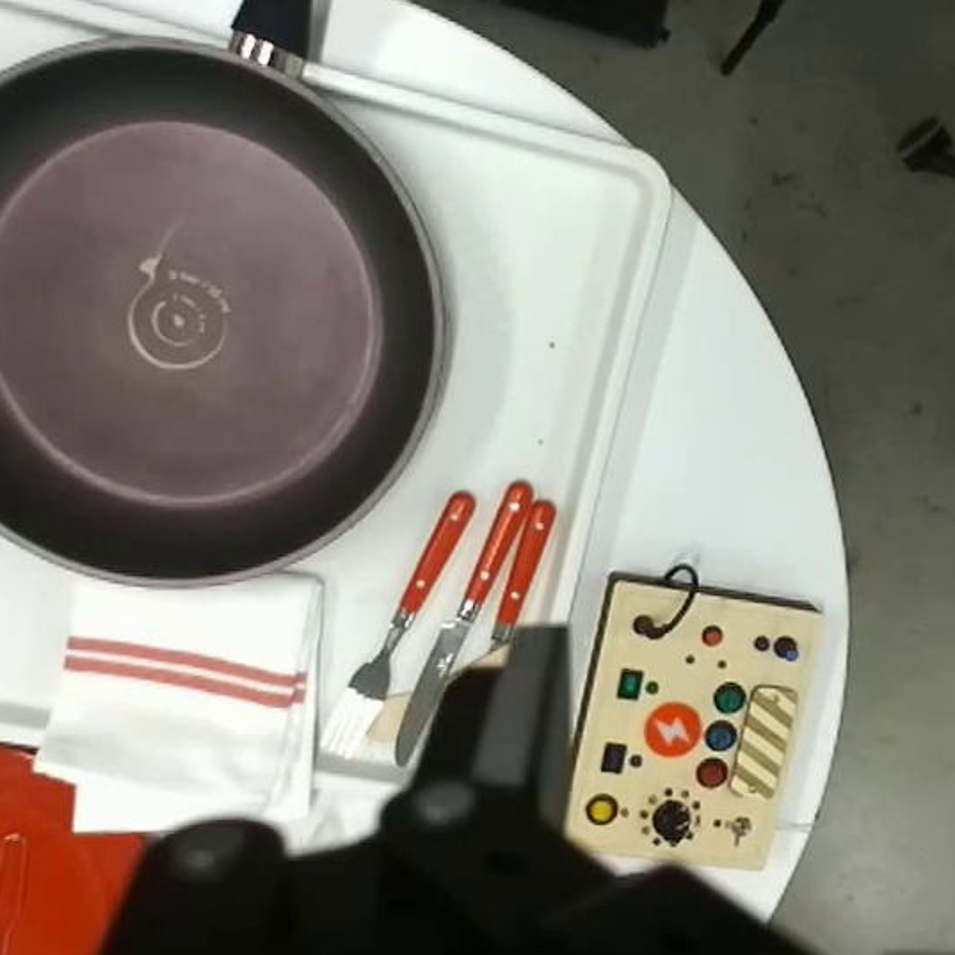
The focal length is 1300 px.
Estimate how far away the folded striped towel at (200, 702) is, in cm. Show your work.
Real size: about 15.9 cm
Endpoints: (54, 702), (315, 702)
Size in the image = 315 - 54 = 261 px
Depth = focal length * real size / size in the image = 1300 * 15.9 / 261 = 79.2 cm
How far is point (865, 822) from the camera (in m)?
1.720
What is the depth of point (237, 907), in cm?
10.1
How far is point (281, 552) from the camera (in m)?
0.792
